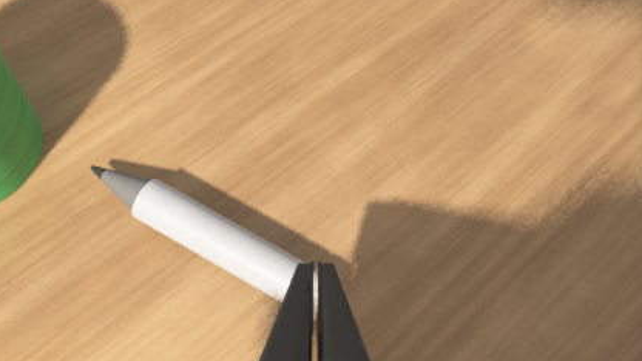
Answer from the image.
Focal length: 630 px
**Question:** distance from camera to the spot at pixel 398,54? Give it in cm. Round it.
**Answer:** Looking through the camera, the spot at pixel 398,54 is about 24 cm away.

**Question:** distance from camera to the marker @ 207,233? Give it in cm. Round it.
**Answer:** Looking through the camera, the marker @ 207,233 is about 19 cm away.

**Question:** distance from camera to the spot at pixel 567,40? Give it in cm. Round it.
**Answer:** Looking through the camera, the spot at pixel 567,40 is about 26 cm away.

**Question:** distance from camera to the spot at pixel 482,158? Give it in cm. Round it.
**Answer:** Looking through the camera, the spot at pixel 482,158 is about 23 cm away.

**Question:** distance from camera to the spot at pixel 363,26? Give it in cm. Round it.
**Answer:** Looking through the camera, the spot at pixel 363,26 is about 25 cm away.

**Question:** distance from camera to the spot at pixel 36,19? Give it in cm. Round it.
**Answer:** Looking through the camera, the spot at pixel 36,19 is about 24 cm away.

